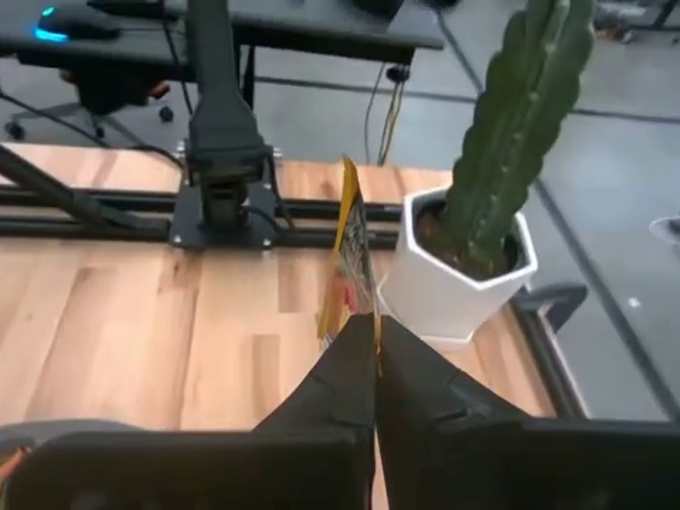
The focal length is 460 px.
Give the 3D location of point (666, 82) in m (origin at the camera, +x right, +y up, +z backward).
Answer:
(2.436, 1.284, -3.479)

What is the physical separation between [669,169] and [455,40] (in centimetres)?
171.4

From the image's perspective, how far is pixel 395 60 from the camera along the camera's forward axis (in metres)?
0.799

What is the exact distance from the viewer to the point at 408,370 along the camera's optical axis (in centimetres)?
7.6

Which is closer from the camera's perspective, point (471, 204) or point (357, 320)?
point (357, 320)

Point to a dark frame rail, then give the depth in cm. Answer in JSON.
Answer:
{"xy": [89, 213], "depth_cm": 51.7}

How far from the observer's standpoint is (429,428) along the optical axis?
0.063m

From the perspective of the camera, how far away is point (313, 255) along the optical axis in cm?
59.3

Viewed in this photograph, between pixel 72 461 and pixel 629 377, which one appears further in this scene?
pixel 629 377

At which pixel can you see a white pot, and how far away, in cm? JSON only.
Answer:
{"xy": [465, 269], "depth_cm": 44.9}

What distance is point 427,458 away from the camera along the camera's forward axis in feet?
0.210

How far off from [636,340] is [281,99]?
1.965 meters

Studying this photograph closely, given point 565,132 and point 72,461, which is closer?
point 72,461

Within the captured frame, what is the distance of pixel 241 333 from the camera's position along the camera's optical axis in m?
0.498

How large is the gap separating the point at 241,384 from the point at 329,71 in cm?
261.4

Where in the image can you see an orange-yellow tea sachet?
(352, 242)

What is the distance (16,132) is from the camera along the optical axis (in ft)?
5.968

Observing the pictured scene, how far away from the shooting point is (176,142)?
1956 millimetres

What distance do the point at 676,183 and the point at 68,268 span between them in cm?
294.5

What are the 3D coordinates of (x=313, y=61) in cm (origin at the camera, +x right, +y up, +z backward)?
(-16.4, 119.5, -283.6)
